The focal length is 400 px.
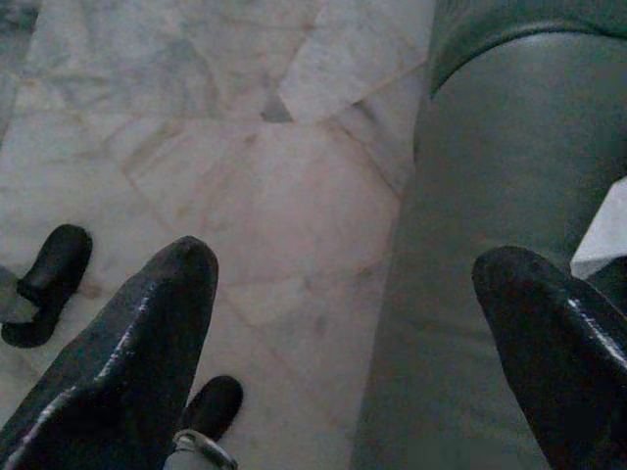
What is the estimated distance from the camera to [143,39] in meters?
0.698

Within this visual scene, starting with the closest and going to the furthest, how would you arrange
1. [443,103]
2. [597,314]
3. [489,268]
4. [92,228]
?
[597,314] < [489,268] < [443,103] < [92,228]

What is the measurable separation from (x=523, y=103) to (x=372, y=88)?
486 millimetres

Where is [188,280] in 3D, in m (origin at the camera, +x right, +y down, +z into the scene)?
(-0.026, 0.010, 0.082)

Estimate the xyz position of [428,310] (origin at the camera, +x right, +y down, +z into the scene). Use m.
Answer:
(0.090, 0.062, 0.305)

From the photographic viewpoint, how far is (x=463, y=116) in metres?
0.339

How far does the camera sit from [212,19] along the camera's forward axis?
72.1 cm

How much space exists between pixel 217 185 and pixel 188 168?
0.056 m

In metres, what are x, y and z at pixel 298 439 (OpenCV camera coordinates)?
(-0.024, 0.347, 0.655)

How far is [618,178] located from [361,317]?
1.588 ft

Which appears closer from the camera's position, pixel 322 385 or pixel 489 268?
pixel 489 268

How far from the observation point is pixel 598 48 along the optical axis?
0.290 metres

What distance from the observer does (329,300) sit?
68.8 cm

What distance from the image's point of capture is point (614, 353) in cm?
6.0

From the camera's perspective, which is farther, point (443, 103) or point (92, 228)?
point (92, 228)

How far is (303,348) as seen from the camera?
0.673m

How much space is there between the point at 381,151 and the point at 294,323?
0.351 metres

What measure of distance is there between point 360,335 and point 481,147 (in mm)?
454

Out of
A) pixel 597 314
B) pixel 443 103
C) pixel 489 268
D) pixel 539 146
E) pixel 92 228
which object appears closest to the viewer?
pixel 597 314

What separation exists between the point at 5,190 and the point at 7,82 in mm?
184

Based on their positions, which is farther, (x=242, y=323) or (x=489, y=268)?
(x=242, y=323)

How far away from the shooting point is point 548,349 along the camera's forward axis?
73 millimetres

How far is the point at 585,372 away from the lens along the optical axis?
64 millimetres
